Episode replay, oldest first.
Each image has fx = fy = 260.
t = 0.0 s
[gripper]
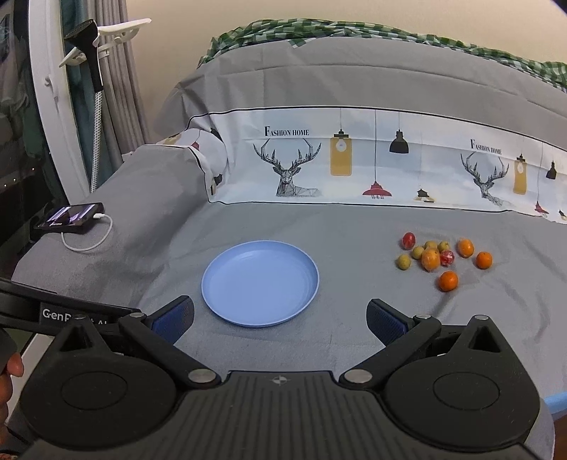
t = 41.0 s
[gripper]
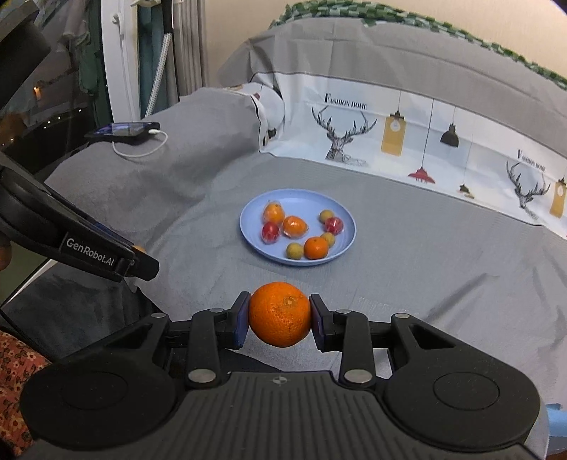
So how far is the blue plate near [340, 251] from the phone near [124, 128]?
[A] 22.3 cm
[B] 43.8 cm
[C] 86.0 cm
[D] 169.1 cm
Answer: B
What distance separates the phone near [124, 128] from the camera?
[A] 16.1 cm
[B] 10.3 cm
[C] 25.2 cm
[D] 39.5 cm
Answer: D
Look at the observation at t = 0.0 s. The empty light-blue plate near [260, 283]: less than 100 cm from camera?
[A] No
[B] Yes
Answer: B
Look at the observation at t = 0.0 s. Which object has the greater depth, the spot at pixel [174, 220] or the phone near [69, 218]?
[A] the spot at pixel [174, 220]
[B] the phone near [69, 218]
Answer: A
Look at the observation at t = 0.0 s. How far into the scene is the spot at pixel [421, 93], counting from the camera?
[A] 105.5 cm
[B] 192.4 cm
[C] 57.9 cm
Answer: C
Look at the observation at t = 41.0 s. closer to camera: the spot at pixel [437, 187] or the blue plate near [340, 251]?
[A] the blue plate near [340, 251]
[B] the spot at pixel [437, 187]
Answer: A
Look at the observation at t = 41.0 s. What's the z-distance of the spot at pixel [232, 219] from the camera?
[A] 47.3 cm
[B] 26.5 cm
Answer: A
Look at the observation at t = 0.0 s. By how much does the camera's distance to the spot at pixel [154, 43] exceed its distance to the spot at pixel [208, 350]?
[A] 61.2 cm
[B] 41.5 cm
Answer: B
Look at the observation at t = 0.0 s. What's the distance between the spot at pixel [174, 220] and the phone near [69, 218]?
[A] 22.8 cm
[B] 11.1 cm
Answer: A
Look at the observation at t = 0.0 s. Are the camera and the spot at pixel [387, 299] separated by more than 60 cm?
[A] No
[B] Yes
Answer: A
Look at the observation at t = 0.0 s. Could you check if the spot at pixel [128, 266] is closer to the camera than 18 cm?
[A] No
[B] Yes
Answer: A
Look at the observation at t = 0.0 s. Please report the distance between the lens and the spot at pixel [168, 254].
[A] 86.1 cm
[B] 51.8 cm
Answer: B
